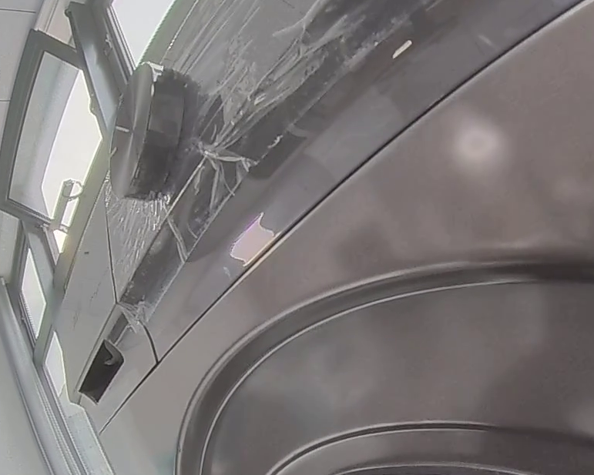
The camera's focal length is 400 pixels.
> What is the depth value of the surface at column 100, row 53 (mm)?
approx. 1792 millimetres
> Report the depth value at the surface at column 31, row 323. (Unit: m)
approx. 3.057 metres
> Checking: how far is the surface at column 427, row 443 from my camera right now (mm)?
approx. 112 millimetres
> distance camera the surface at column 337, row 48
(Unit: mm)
approx. 108 millimetres
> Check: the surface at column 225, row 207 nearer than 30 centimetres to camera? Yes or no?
yes
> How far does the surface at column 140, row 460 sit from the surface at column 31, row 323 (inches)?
approx. 140.1 inches
